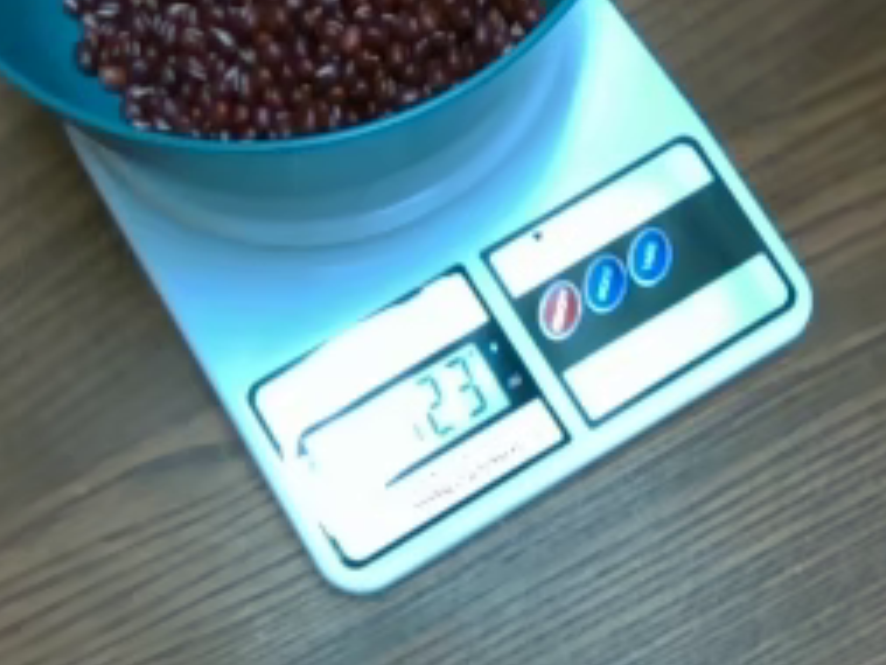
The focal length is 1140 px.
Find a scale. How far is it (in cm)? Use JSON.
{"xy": [446, 337], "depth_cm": 30.6}
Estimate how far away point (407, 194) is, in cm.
29.6
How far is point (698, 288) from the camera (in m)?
0.308
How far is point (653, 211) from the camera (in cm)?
31.1
